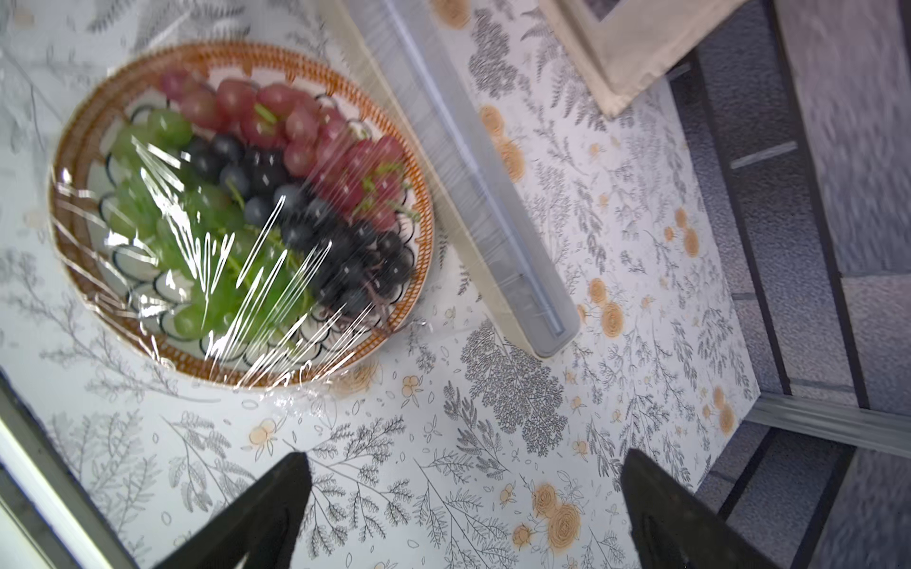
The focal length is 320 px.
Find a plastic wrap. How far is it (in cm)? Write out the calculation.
Location: (242, 210)
Edges: (192, 375), (291, 52)
Apparent span = √((291 − 192)² + (375 − 52)²) = 338 px
Real span ≈ 20.0 cm
Distance from the camera = focal length × real span ÷ apparent span = 320 × 20.0 ÷ 338 = 18.9 cm
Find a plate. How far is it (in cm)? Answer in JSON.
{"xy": [128, 291], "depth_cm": 17.5}
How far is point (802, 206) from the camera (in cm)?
44.0
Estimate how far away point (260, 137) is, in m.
0.198
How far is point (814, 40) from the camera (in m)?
0.373
